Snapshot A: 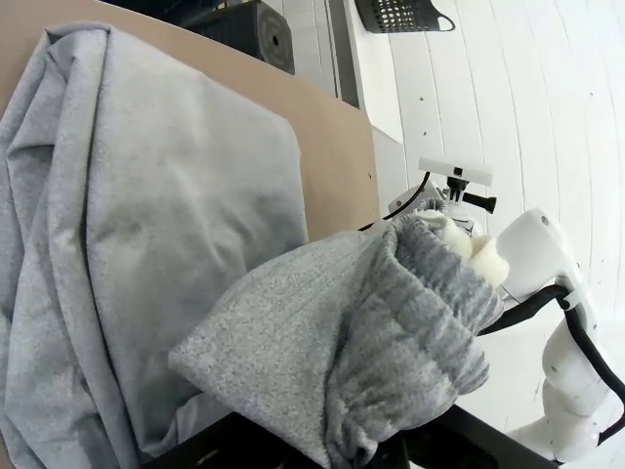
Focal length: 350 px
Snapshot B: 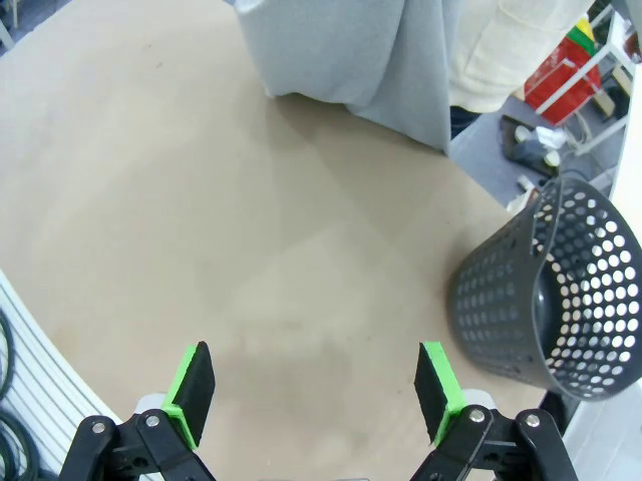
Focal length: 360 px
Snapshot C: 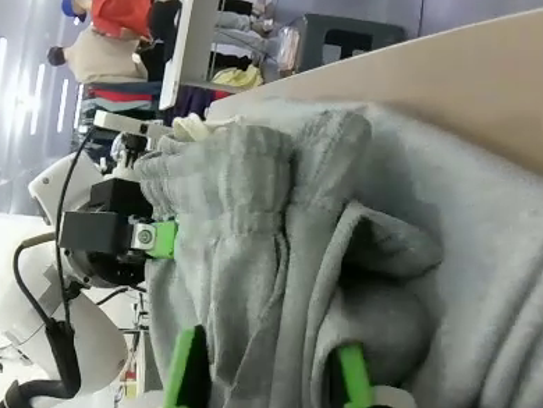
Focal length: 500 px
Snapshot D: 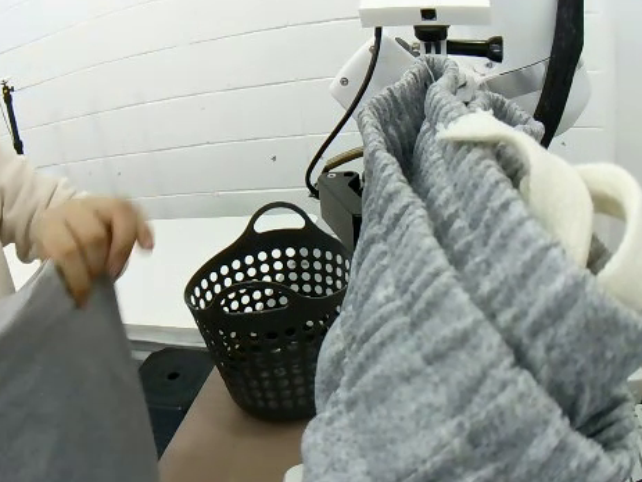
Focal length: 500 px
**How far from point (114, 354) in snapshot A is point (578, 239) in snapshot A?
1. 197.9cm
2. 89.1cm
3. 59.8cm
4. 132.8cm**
1.

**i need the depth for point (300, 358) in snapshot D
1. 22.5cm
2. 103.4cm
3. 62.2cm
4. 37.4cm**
3.

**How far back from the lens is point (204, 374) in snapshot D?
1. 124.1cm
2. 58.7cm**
1.

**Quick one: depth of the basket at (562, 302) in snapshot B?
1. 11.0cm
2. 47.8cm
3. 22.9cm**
2.

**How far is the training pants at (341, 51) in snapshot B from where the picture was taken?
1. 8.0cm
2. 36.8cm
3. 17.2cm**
2.

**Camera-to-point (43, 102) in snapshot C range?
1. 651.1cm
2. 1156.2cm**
1.

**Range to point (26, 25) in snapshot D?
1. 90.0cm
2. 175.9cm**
2.

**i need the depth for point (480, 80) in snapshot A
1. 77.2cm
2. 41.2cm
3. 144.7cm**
3.

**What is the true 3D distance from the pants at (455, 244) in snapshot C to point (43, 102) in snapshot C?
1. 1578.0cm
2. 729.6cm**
2.

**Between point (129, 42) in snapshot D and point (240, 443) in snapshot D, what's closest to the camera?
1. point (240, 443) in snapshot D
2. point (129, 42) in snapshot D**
1.

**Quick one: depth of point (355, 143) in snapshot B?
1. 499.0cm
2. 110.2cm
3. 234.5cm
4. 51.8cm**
4.

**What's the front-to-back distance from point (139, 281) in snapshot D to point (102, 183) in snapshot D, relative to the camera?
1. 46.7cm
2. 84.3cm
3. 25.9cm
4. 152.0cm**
2.

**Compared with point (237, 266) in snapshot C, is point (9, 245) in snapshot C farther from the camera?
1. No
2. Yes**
2.

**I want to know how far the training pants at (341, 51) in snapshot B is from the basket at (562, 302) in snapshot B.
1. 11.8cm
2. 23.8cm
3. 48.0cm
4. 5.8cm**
3.

